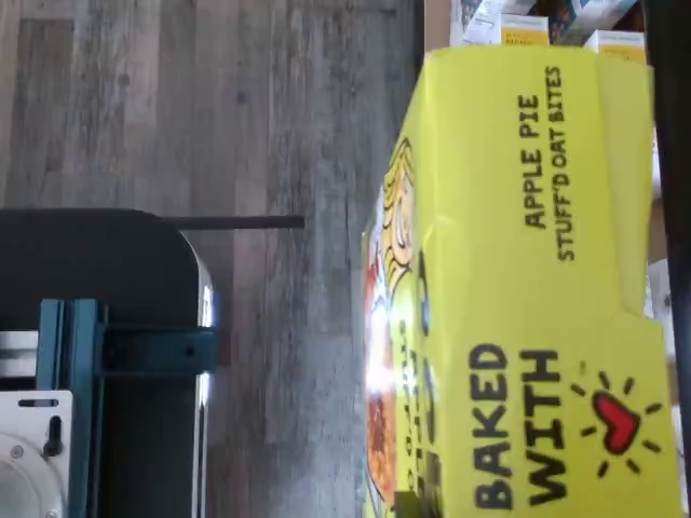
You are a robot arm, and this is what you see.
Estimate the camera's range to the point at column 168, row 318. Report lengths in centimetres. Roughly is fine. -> 60 centimetres.
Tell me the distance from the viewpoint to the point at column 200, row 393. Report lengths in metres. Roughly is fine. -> 0.60 metres.
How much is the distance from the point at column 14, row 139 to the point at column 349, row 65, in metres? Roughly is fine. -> 0.51 metres.
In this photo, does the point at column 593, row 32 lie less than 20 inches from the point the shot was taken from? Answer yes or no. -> No.
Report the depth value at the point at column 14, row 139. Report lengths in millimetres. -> 962 millimetres.
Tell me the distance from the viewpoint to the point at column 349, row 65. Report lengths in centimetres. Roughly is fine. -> 103 centimetres.
